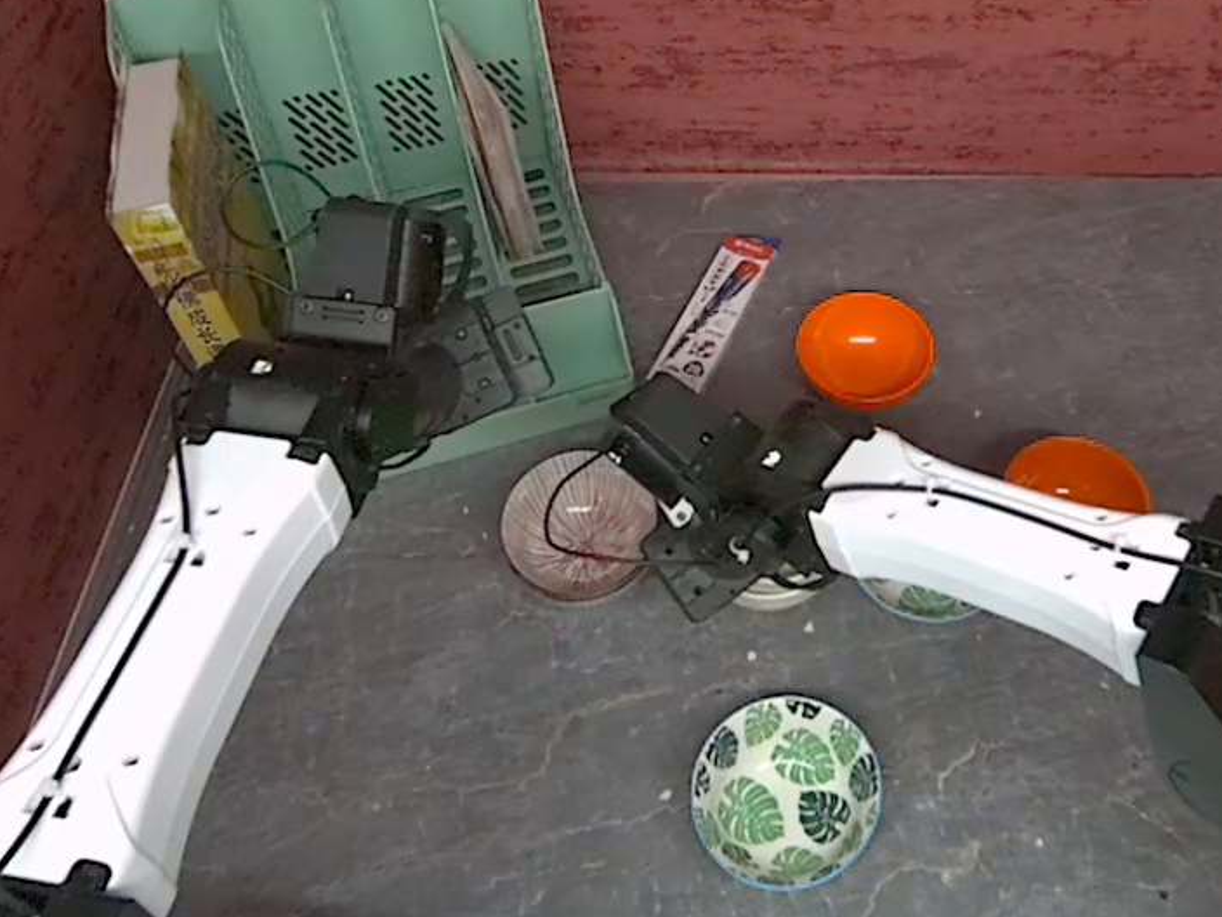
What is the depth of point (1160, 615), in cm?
52.0
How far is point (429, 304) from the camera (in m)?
0.636
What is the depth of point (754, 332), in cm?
111.6
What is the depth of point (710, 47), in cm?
114.7
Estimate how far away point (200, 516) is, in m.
0.496
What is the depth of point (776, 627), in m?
0.937
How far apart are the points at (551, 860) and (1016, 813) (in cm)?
31.5
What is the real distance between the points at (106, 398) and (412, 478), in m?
0.264
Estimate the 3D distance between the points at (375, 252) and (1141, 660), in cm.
38.7
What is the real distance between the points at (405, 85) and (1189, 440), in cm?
75.4
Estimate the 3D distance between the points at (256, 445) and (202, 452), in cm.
2.1
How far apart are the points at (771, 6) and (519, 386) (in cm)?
50.7
